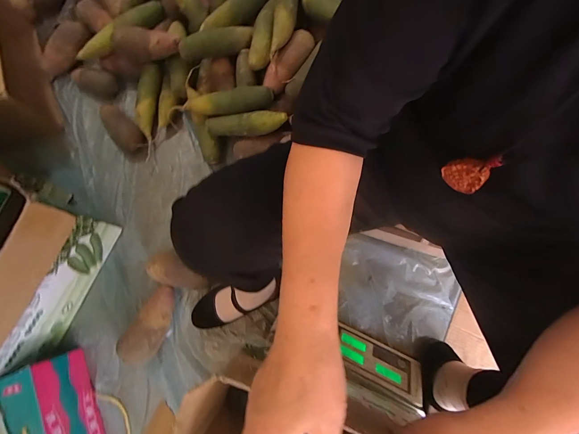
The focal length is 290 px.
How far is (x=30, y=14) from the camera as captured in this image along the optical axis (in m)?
0.862

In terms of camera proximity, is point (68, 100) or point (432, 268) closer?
point (432, 268)

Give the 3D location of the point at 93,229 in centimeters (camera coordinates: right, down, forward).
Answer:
(-44.3, 2.9, 65.4)

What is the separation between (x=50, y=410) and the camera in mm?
561

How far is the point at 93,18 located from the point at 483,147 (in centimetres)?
102.8

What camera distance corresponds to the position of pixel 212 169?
0.758 meters

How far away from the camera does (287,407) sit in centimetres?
19.0

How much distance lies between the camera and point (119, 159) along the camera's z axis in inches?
30.78

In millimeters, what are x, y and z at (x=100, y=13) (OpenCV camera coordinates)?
(-525, -566, 803)

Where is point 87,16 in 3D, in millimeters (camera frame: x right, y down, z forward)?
(-557, -554, 798)

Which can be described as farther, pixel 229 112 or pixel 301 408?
pixel 229 112

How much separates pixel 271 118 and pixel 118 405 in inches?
29.05

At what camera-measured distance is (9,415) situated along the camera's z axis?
0.545 meters

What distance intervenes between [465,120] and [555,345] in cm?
23.9

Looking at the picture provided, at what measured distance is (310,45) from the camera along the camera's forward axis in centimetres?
69.3

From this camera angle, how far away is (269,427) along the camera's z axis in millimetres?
191

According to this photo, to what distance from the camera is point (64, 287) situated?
63.3 cm

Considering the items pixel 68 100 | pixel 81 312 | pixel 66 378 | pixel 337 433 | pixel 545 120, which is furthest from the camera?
pixel 68 100

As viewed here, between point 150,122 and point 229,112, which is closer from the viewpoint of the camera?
point 229,112

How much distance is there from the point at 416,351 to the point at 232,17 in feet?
2.946

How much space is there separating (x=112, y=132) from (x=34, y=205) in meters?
0.319

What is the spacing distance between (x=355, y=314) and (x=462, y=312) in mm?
257

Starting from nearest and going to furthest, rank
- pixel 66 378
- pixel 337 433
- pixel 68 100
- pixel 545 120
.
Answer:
pixel 545 120, pixel 337 433, pixel 66 378, pixel 68 100
